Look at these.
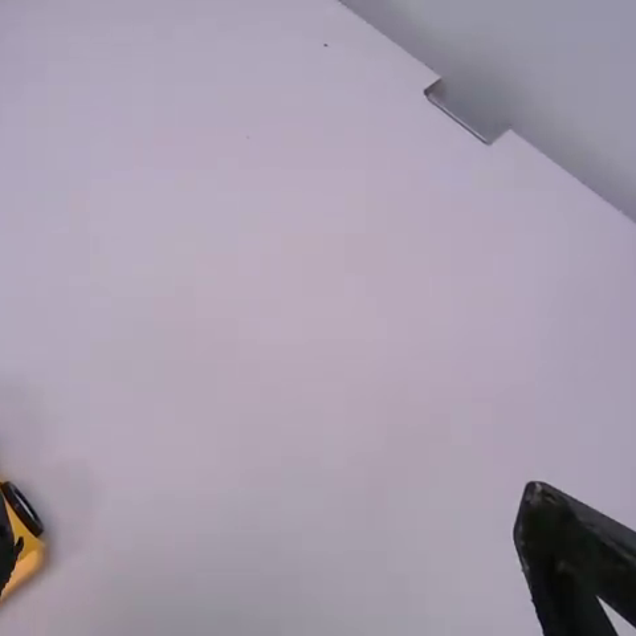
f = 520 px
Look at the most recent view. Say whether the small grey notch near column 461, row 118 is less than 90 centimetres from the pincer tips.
yes
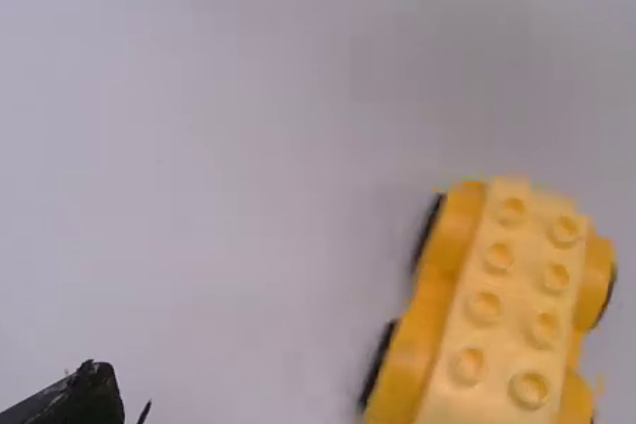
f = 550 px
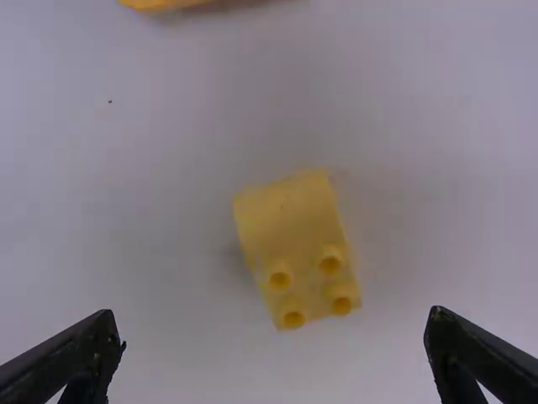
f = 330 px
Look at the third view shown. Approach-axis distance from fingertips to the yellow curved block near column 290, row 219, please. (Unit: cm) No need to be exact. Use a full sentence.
Counting only the direction the gripper points, the yellow curved block near column 290, row 219 is ahead of the jaw tips by 2 centimetres.
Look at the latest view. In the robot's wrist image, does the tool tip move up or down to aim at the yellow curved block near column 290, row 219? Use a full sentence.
Per the wrist feed, pointing the jaws at the yellow curved block near column 290, row 219 needs a move up.
